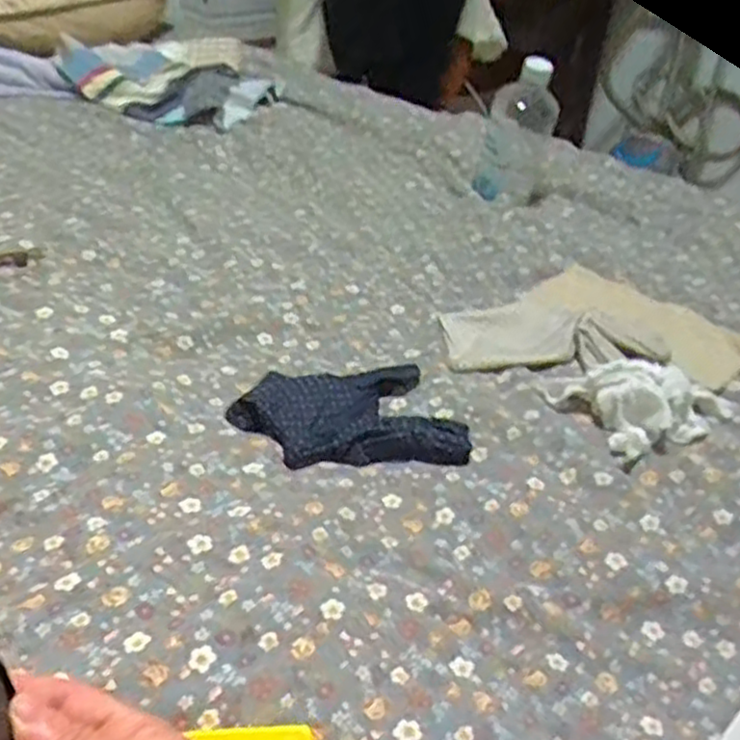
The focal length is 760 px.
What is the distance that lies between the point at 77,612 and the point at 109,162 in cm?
69.4

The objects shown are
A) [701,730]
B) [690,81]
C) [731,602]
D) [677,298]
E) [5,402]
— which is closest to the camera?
[701,730]

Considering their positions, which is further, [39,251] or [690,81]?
[690,81]

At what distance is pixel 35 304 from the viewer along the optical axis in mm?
640

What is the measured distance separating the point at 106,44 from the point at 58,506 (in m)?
1.097

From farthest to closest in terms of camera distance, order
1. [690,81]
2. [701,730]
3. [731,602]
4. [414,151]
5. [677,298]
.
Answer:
[690,81], [414,151], [677,298], [731,602], [701,730]

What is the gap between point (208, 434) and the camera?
52.8cm

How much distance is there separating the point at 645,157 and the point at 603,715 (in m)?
1.797

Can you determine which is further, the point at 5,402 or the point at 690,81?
the point at 690,81

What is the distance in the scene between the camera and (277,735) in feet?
1.147

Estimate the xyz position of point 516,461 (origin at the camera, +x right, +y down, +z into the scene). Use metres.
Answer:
(0.103, 0.064, 0.537)

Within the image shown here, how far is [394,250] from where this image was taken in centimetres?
79.7

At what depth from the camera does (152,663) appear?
1.238ft

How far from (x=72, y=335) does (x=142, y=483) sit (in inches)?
7.21

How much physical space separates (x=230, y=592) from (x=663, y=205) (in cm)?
69.5

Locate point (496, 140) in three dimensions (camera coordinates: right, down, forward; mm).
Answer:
(148, -269, 894)

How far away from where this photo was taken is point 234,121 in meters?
1.088

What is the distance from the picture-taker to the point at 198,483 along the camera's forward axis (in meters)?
0.486

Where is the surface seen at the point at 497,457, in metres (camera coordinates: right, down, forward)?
(0.090, 0.062, 0.540)

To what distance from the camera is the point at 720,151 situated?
5.919ft

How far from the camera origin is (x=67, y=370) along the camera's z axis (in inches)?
22.36

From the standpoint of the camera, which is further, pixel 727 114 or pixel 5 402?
pixel 727 114

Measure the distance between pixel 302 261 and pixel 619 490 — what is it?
14.99 inches
